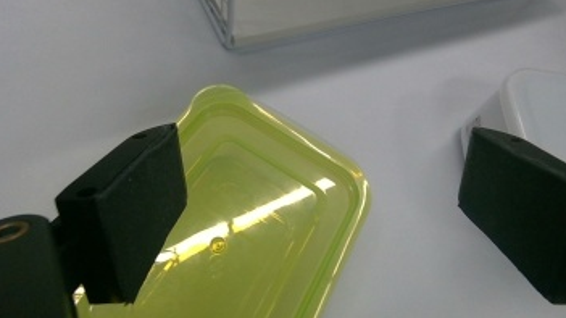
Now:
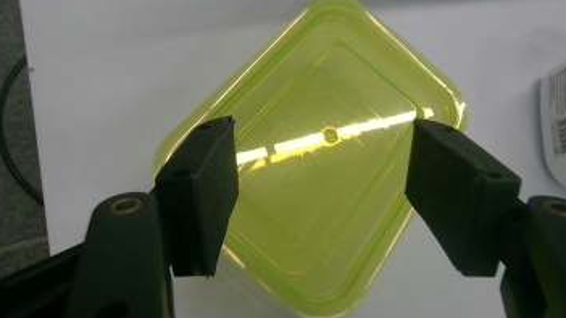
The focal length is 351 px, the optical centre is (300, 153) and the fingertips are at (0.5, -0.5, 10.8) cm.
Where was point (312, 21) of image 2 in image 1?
[195, 121]
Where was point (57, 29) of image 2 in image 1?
out of view
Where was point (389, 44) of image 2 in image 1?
[279, 131]
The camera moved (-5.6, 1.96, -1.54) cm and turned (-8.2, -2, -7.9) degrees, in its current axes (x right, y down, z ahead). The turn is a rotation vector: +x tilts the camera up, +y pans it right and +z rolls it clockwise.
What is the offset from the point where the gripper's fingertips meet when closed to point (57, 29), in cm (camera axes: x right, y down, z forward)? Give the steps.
Match in image 1: out of view, so can't triangulate
Depth ≈ 20.6 cm
Right of the camera = (x − centre x) × depth ÷ focal length = (57 − 300) × 20.6 ÷ 351 = -14.3 cm
Down from the camera = (y − centre y) × depth ÷ focal length = (29 − 153) × 20.6 ÷ 351 = -7.3 cm
Offset = (right, down, depth) − fingertips = (-14.3, -7.3, 20.6) − (0.5, -0.5, 10.8) = (-14.8, -6.8, 9.8) cm
Between the fingers? no
